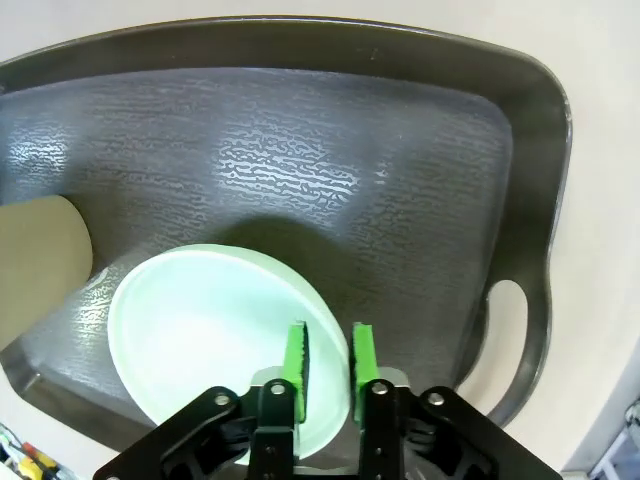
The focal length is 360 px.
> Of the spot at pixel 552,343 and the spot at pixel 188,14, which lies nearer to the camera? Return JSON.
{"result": "spot at pixel 188,14"}
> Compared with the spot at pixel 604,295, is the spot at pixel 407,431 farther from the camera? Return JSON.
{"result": false}
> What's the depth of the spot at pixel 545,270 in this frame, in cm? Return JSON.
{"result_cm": 14.2}
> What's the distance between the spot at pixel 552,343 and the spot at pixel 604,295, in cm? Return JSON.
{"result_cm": 4.4}
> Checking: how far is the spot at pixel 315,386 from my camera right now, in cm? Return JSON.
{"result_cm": 15.5}
